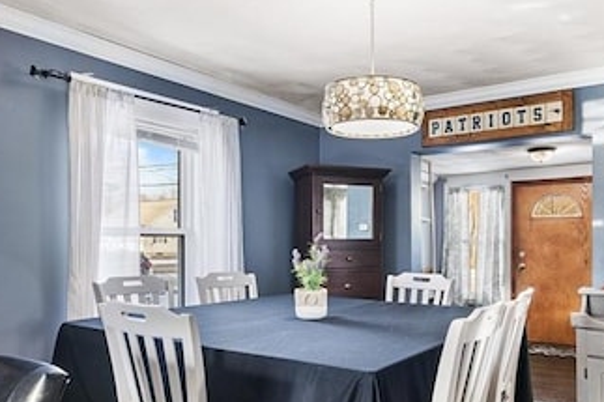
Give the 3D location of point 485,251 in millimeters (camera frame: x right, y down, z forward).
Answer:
(2221, 615, 6255)

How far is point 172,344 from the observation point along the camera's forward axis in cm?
166

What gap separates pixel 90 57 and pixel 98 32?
0.61 ft

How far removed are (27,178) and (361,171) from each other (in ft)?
7.94

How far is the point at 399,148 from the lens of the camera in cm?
464

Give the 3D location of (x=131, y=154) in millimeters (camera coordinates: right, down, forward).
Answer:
(-1018, -271, 3483)

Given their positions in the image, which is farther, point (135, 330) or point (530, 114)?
point (530, 114)

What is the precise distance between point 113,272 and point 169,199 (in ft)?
2.45

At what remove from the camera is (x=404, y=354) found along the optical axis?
1.72 metres

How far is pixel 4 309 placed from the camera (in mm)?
2927

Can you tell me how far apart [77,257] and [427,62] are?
243cm

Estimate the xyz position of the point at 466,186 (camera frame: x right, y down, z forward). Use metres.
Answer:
(2.04, -0.17, 6.47)

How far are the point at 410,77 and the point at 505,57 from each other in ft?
2.28

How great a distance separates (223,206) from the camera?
13.2 ft

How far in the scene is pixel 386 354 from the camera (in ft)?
5.66

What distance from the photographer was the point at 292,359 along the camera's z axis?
1.66 meters

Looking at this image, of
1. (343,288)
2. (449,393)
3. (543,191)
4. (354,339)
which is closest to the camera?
(449,393)

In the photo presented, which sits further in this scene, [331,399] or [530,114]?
[530,114]

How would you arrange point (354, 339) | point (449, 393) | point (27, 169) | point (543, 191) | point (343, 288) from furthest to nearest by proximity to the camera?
1. point (543, 191)
2. point (343, 288)
3. point (27, 169)
4. point (354, 339)
5. point (449, 393)

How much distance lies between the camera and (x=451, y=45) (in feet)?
10.6

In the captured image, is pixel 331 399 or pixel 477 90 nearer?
pixel 331 399

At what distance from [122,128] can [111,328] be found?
190 cm

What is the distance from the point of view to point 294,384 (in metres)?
1.62
